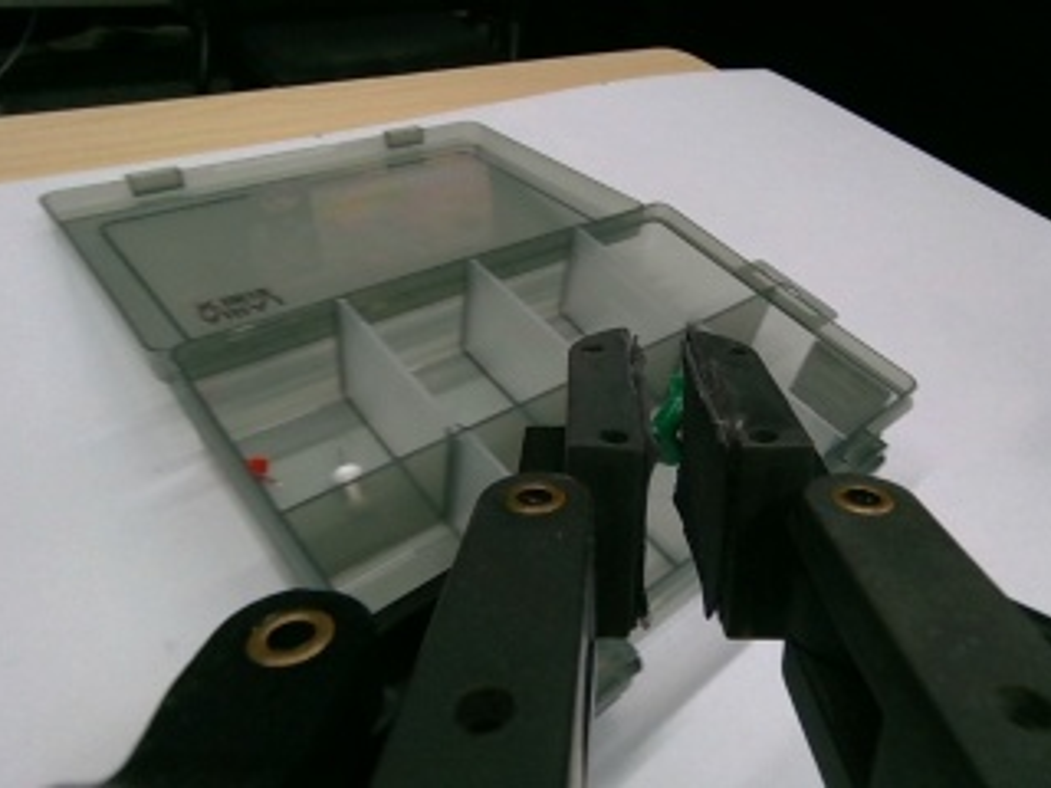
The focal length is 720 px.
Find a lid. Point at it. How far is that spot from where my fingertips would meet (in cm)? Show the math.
Where the fingertips would meet: pixel (642, 363), depth ≈ 10.8 cm
Lid: pixel (218, 244), depth ≈ 27.4 cm
Ahead = object depth − fingertip depth = 27.4 − 10.8 = 16.6 cm
Right of the fingertips ≈ -15.7 cm
Down from the fingertips ≈ -5.3 cm
Distance = √(ahead² + right² + down²) = √(16.6² + (-15.7)² + (-5.3)²) = 23.5 cm
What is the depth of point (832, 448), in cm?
21.5
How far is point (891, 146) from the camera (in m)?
0.525
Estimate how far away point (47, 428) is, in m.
0.211
